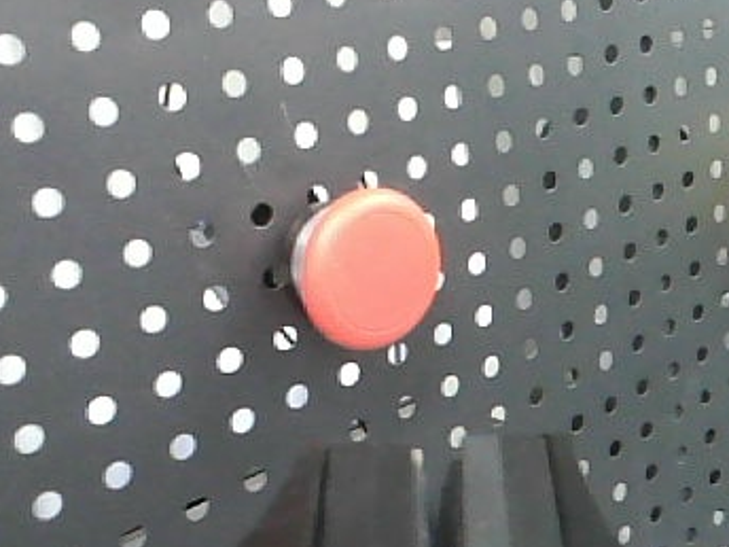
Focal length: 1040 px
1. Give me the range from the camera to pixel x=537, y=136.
29.6 centimetres
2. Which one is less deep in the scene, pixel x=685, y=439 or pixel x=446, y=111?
pixel x=446, y=111
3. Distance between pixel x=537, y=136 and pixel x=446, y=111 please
3.4 centimetres
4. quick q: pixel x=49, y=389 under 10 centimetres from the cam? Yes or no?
no
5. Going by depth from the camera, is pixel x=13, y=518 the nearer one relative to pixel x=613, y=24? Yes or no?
yes
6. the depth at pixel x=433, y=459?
29.2 centimetres
